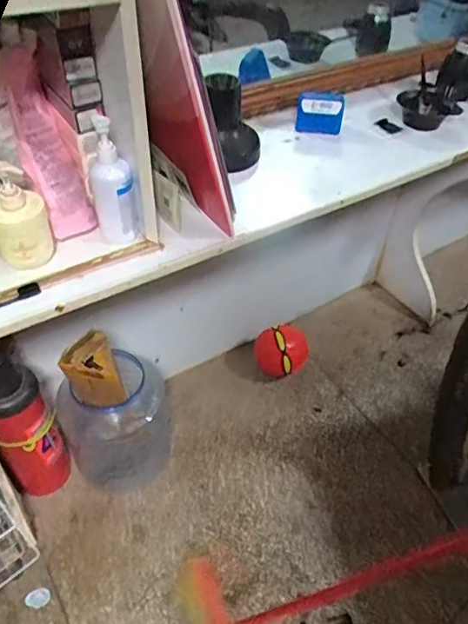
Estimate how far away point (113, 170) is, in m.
0.738
